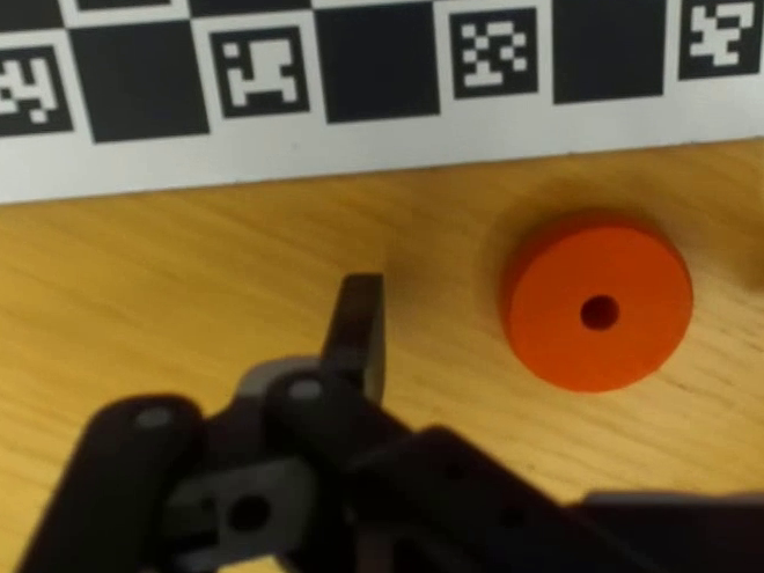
(1) Which way should the wrist camera pan, left or right, to bring the orange disc to the middle of the image?
Solution: right
(2) Which direction of camera yaw, right or left, would take the orange disc farther from the middle of the image?
Solution: left
